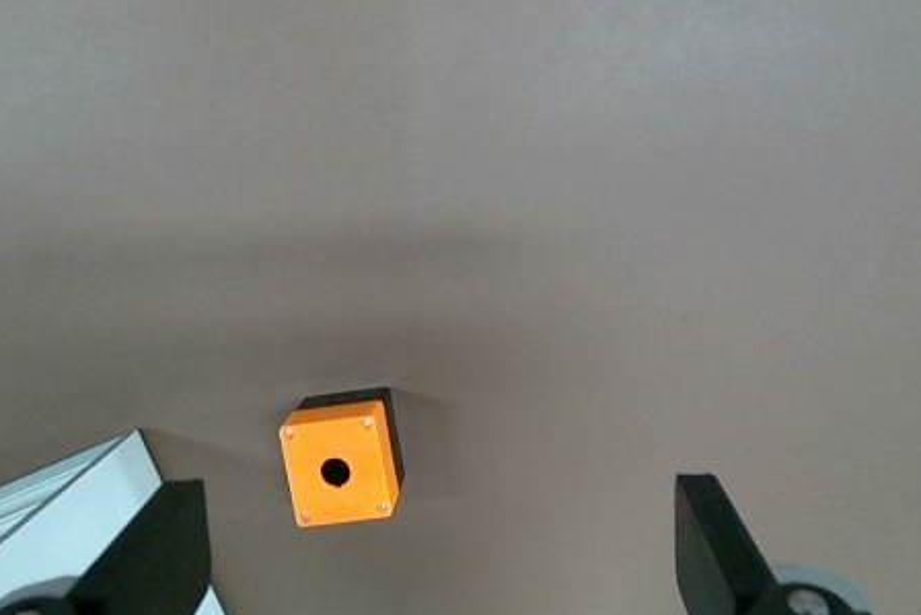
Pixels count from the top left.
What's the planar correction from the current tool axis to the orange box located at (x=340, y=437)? left: 3.8 inches, down: 6.3 inches
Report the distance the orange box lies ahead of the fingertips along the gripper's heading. 15.7 inches
